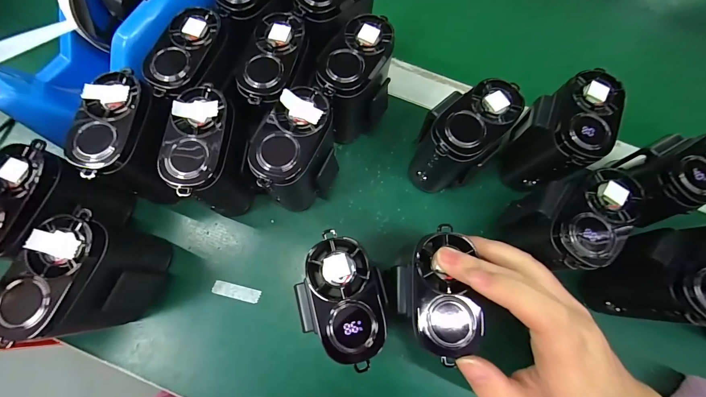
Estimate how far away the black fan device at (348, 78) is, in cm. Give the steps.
Endpoints: (359, 15), (346, 143)
Physical size ≈ 10.4 cm
Apparent size = √((359 - 346)² + (143 - 15)²) = 129 px
Focal length ≈ 300 px
Distance = focal length × physical size / apparent size = 300 × 10.4 / 129 = 24.2 cm
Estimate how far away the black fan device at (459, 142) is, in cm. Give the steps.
Endpoints: (412, 184), (513, 83)
Physical size ≈ 11.1 cm
Apparent size = √((513 - 412)² + (184 - 83)²) = 143 px
Distance = focal length × physical size / apparent size = 300 × 11.1 / 143 = 23.3 cm
